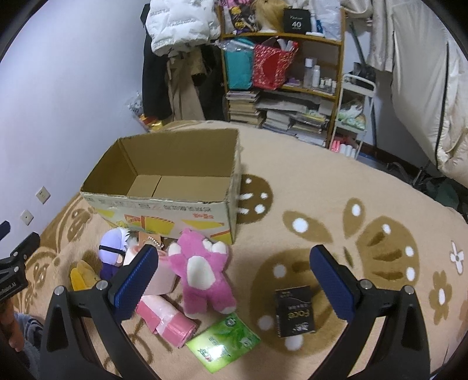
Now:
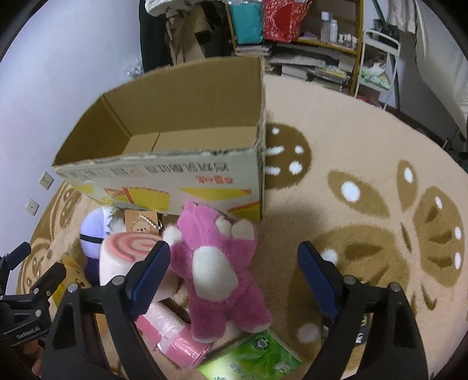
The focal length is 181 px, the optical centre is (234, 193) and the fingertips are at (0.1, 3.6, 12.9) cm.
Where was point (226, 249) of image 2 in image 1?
[208, 259]
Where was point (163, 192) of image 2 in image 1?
[169, 221]
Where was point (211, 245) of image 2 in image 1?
[199, 256]
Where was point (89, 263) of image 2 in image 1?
[105, 268]
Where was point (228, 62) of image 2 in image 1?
[214, 132]
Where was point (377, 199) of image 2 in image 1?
[321, 230]
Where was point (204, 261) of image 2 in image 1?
[194, 265]
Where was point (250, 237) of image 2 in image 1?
[223, 252]
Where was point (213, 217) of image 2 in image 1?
[201, 238]
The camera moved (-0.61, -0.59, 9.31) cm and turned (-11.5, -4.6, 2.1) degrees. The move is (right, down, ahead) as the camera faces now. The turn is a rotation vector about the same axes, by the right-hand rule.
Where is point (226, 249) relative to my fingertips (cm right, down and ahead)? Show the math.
Same point in image 1: (208, 259)
Lens distortion: too large to triangulate
Depth ≈ 13.5 cm
Right of the camera = (x - centre x) · depth / focal length = (226 - 234) · 13.5 / 181 = -0.6 cm
Down from the camera = (y - centre y) · depth / focal length = (249 - 193) · 13.5 / 181 = 4.2 cm
From the fingertips = (right, down, depth) - fingertips = (-0.6, 4.2, 13.5) - (0.1, 3.6, 12.9) = (-0.7, 0.6, 0.6) cm
Between the fingers? yes
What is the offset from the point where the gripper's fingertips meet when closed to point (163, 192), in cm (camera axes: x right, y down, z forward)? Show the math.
Same point in image 1: (169, 221)
Lens distortion: small
Without the rotation = (169, 221) rotated by (11.5, 4.6, -2.1) degrees = (186, 186)
Shift in x = 186 - 163 = 23 px
Pixels from centre = 186 - 234 = -48 px
Depth = (focal length · move right - pixels from centre · move ahead) / shift = (181 · (-0.61) - (-48) · 9.31) / 23 = (-110.41 - (-446.88)) / 23 = 336.47 / 23 = 14.6 cm
Right of the camera ≈ -6.2 cm
Down from the camera ≈ -0.1 cm
From the fingertips = (right, down, depth) - fingertips = (-6.2, -0.1, 14.6) - (0.1, 3.6, 12.9) = (-6.3, -3.7, 1.7) cm
Between the fingers? no
